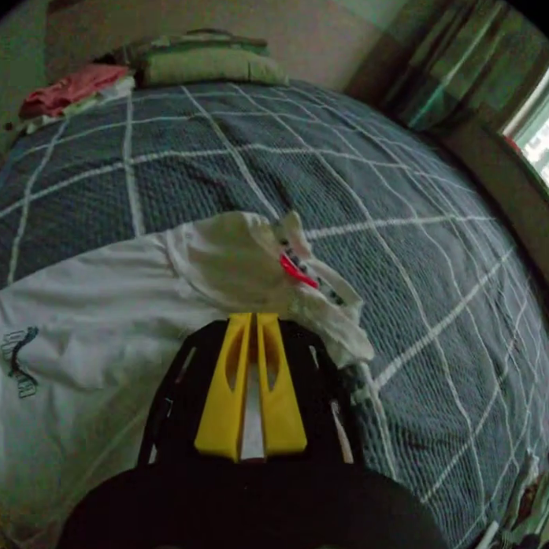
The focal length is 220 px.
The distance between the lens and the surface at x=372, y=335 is 8.6 in.
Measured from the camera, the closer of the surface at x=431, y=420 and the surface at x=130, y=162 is the surface at x=431, y=420.
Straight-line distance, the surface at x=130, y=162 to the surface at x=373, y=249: 13.9 in.
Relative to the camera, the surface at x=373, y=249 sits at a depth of 11.5 in.
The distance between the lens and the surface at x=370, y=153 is 19.2 in.
